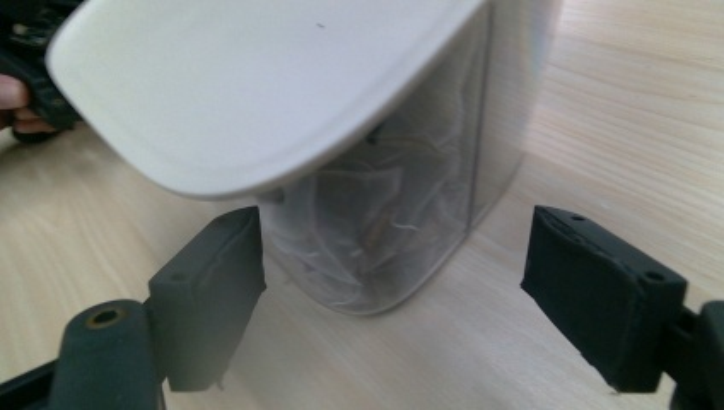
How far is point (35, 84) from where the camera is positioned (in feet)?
0.765

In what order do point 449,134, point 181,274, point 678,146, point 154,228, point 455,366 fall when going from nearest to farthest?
point 181,274, point 449,134, point 455,366, point 678,146, point 154,228

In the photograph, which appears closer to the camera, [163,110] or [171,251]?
[163,110]

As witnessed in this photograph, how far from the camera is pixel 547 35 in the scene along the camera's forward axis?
0.138m

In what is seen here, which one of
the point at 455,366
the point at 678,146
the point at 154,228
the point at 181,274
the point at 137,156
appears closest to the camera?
the point at 181,274

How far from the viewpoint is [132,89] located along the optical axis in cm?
11.0

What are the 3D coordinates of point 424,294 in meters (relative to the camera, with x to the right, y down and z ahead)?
(0.029, 0.041, 0.170)

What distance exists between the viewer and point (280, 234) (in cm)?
12.4

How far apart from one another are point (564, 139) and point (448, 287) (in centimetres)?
11.3

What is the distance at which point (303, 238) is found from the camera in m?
0.118

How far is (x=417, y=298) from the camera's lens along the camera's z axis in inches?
6.68

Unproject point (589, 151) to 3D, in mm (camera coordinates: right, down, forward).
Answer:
(124, -29, 200)

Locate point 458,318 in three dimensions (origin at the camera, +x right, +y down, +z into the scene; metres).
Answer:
(0.042, 0.050, 0.161)

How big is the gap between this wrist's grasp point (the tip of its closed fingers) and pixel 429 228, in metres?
0.032

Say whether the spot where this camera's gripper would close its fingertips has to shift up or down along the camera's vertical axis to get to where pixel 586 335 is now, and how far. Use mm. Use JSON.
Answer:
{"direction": "down", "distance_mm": 21}

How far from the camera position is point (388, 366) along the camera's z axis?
0.155 metres

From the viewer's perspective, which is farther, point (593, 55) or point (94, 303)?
point (593, 55)

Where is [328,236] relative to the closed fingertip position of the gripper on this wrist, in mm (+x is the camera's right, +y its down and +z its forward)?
(-19, 3, 1)

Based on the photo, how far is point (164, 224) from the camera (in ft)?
0.753

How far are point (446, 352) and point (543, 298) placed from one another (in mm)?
74

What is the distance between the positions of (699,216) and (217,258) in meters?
0.205

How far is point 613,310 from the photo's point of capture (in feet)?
0.233

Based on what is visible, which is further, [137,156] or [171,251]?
[171,251]

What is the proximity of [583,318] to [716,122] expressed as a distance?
0.636 ft

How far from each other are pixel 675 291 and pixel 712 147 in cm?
17.9

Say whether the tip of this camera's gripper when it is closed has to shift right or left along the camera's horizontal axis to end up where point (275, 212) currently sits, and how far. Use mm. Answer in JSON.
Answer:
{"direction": "left", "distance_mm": 34}
